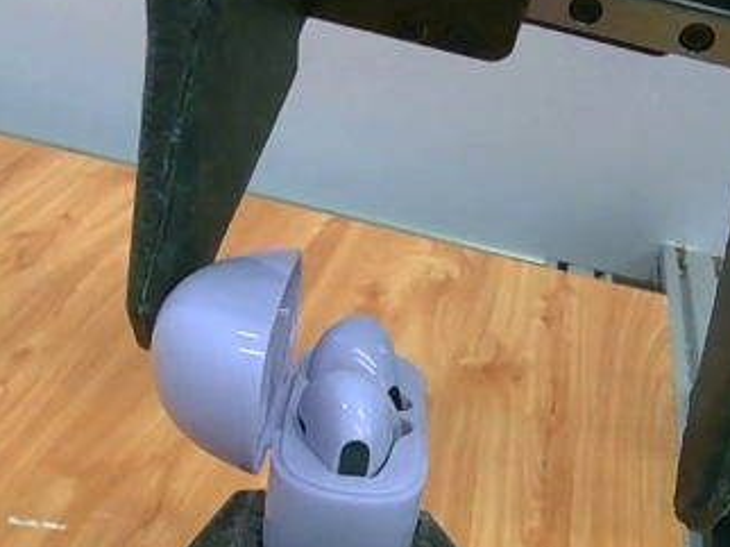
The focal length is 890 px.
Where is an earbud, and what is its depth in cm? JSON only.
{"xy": [350, 423], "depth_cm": 11.1}
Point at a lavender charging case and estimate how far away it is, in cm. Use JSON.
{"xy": [227, 380], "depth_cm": 10.8}
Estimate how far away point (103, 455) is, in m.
0.440
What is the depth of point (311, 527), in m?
0.108
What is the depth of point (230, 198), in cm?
14.1
